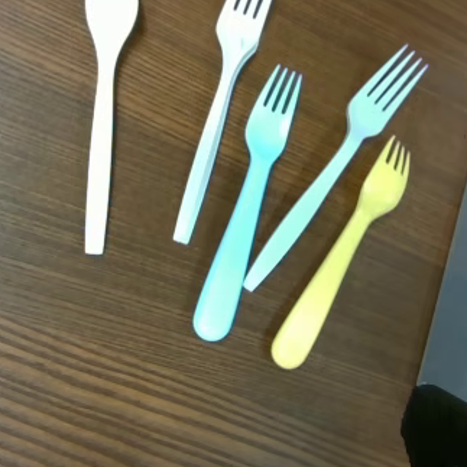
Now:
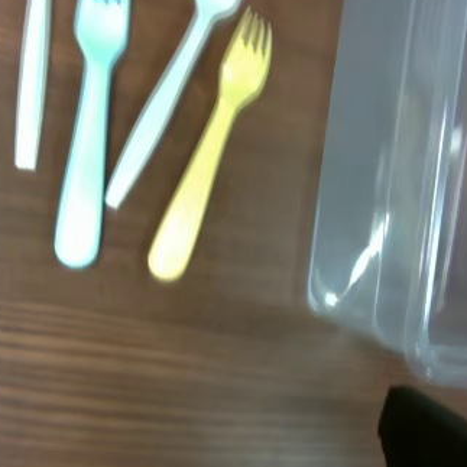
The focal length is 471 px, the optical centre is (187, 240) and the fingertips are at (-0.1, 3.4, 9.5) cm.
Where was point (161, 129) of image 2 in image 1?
[304, 229]
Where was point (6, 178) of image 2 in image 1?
[163, 248]
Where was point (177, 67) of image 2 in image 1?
[326, 176]
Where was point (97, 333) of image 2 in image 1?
[212, 407]
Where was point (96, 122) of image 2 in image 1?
[250, 213]
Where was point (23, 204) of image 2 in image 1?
[173, 273]
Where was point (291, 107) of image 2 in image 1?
[418, 223]
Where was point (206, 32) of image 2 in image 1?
[354, 150]
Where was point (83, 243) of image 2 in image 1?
[218, 322]
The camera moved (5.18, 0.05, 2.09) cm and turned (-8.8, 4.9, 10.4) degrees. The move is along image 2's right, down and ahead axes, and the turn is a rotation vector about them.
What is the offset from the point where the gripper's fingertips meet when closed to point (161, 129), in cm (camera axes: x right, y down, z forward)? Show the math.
Same point in image 1: (304, 229)
Lens distortion: small
With the camera's turn undone = (304, 229) rotated by (8.8, -4.9, -10.4) degrees = (253, 139)
Disparity in x = 253 - 161 = 92 px
Pixels from centre = 253 - 187 = 66 px
Depth = (focal length * move right - pixels from centre * move ahead) / disparity = (471 * 5.18 - 66 * 2.09) / 92 = (2439.78 - 137.94) / 92 = 2301.84 / 92 = 25.0 cm
Right of the camera = (x - centre x) * depth / focal length = (161 - 187) * 25.0 / 471 = -1.4 cm
Down from the camera = (y - centre y) * depth / focal length = (129 - 240) * 25.0 / 471 = -5.9 cm
Offset = (right, down, depth) - fingertips = (-1.4, -5.9, 25.0) - (-0.1, 3.4, 9.5) = (-1.3, -9.3, 15.5) cm
Between the fingers? no
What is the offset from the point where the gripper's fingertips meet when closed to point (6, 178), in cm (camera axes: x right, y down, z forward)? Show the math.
Same point in image 1: (163, 248)
Lens distortion: small
With the camera's turn undone = (163, 248) rotated by (8.8, -4.9, -10.4) degrees = (117, 183)
Disparity in x = 117 - 6 = 111 px
Pixels from centre = 117 - 187 = -70 px
Depth = (focal length * move right - pixels from centre * move ahead) / disparity = (471 * 5.18 - (-70) * 2.09) / 111 = (2439.78 - (-146.3)) / 111 = 2586.08 / 111 = 23.3 cm
Right of the camera = (x - centre x) * depth / focal length = (6 - 187) * 23.3 / 471 = -9.0 cm
Down from the camera = (y - centre y) * depth / focal length = (178 - 240) * 23.3 / 471 = -3.1 cm
Offset = (right, down, depth) - fingertips = (-9.0, -3.1, 23.3) - (-0.1, 3.4, 9.5) = (-8.9, -6.5, 13.8) cm
Between the fingers? no
